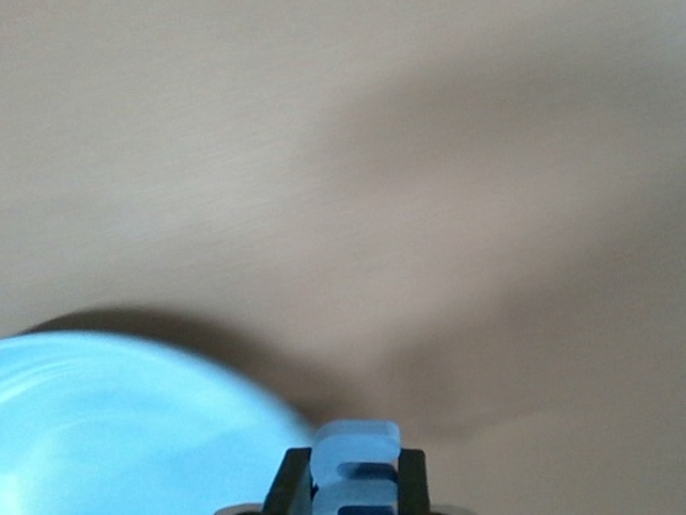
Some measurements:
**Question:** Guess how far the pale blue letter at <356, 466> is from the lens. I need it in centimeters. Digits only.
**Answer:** 14.7

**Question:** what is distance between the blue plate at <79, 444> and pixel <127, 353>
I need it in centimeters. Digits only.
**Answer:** 6.2

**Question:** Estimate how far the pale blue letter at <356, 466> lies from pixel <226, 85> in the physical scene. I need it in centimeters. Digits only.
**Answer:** 12.3

